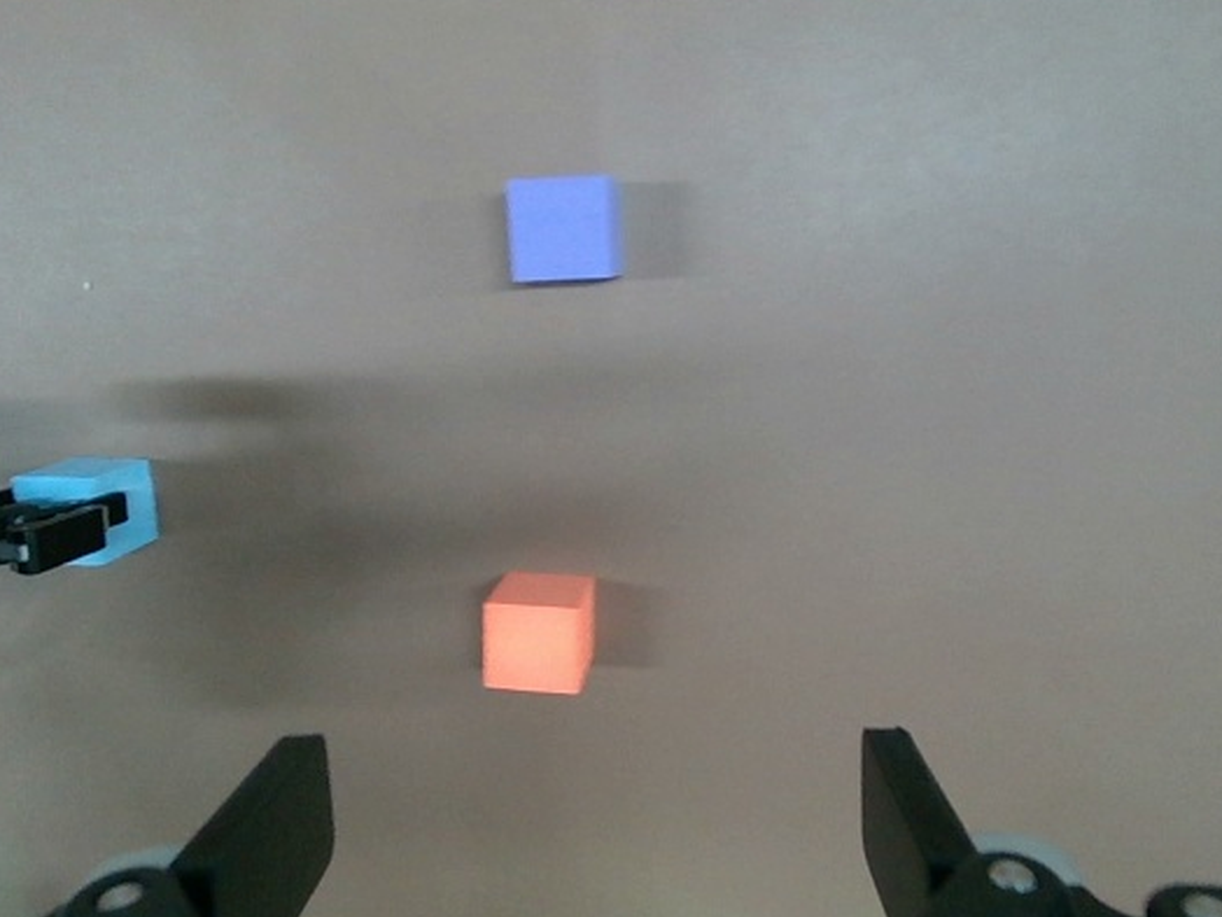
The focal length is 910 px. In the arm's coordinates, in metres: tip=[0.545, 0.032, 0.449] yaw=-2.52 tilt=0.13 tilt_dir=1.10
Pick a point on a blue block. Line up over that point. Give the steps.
Blue block: pixel (565, 215)
Going straight down, the gripper lands at: (710, 388)
Error right in the image ≈ -0.081 m
Error up in the image ≈ 0.112 m
Image right, in the arm's axes = (cos(yaw), sin(yaw)) = (cos(-2.52), sin(-2.52)) = (-0.813, -0.582)
Image up, in the arm's axes = (-sin(yaw), cos(yaw)) = (0.582, -0.813)
Move = error right × image right + error up × image up = -0.081 × (-0.813, -0.582) + 0.112 × (0.582, -0.813) = (0.131, -0.044) m
Goal = tip + move = (0.545, 0.032) + (0.131, -0.044) = (0.676, -0.012) m
Length of the move = √(0.131² + (-0.044)²) = 0.138 m
Lined up before the move (within 0.02 m)? 0.138 ≥ 0.02, so no
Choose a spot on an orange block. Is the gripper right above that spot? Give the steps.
Orange block: pixel (539, 612)
Going straight down, the gripper lands at: (710, 388)
Error right in the image ≈ -0.108 m
Error up in the image ≈ -0.137 m
Image right, in the arm's axes = (cos(yaw), sin(yaw)) = (cos(-2.52), sin(-2.52)) = (-0.813, -0.582)
Image up, in the arm's axes = (-sin(yaw), cos(yaw)) = (0.582, -0.813)
Move = error right × image right + error up × image up = -0.108 × (-0.813, -0.582) + (-0.137) × (0.582, -0.813) = (0.008, 0.174) m
Goal = tip + move = (0.545, 0.032) + (0.008, 0.174) = (0.553, 0.206) m
Length of the move = √(0.008² + 0.174²) = 0.174 m
Lined up (within 0.02 m)? 0.174 ≥ 0.02, so no
